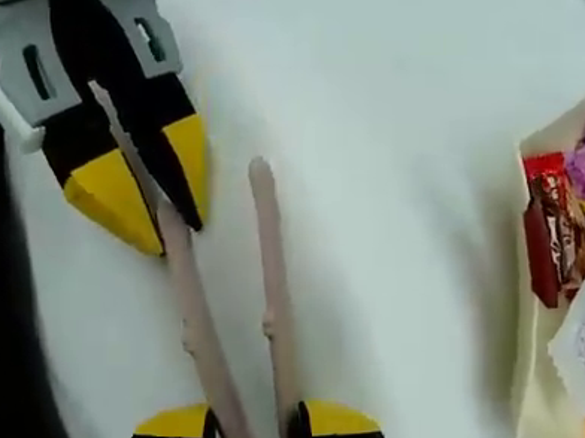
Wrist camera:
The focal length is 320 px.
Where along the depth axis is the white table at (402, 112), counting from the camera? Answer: Approximately 0.146 m.
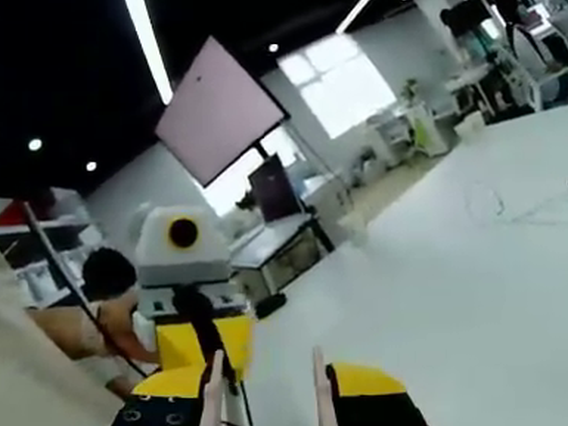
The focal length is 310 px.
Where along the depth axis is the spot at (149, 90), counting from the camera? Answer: Approximately 3.664 m.
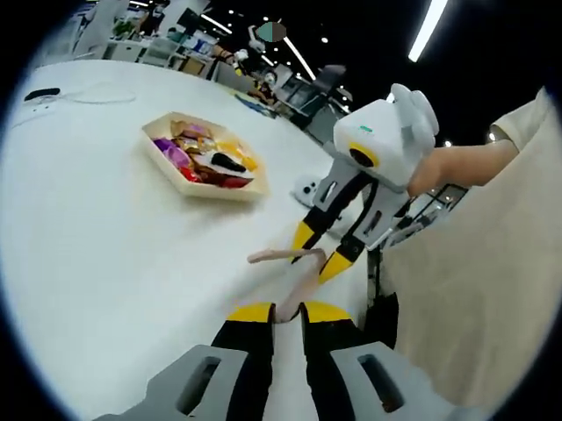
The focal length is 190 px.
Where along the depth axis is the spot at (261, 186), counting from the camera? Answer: Approximately 0.277 m.
